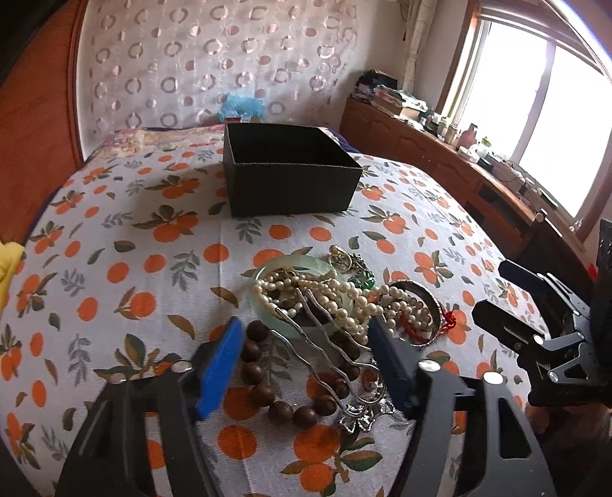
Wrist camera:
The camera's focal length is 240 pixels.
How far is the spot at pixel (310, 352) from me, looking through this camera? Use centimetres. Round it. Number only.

14

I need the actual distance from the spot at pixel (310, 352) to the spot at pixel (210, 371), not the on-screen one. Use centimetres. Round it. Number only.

8

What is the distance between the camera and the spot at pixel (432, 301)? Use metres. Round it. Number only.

0.20

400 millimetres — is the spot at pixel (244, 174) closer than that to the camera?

Yes.

